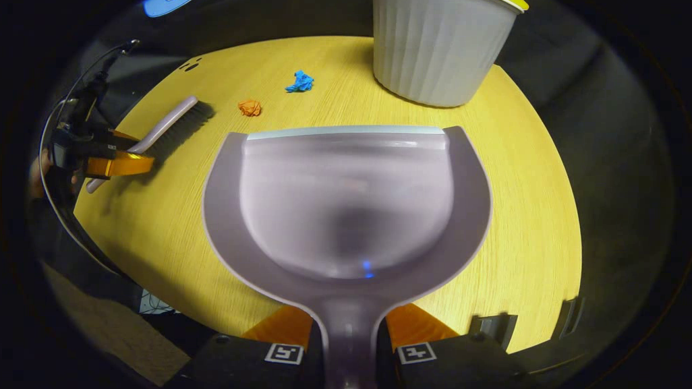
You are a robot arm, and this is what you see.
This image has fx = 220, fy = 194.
What's the range from the camera to point x=448, y=285 in millimeters? Say it as you would aloud.
one hundred seventy-three millimetres
Which object lies further away from the lens, point x=402, y=330 or point x=276, y=103?
point x=276, y=103
Are the camera and point x=380, y=69 more than 600 millimetres apart?
no
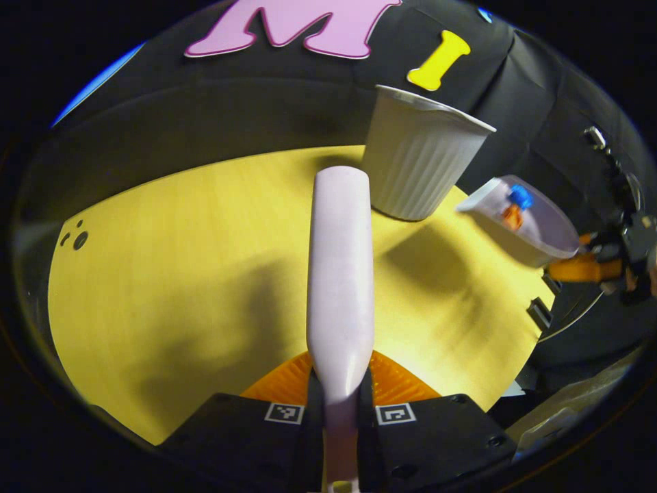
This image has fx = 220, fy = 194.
What's the range from the camera to point x=441, y=250 in millimeters? Say it as you would aloud.
three hundred thirty-eight millimetres
Which object lies further away from the lens, point x=480, y=305 or point x=356, y=322?
point x=480, y=305
Are the camera and point x=503, y=364 more than 100 millimetres apart?
yes
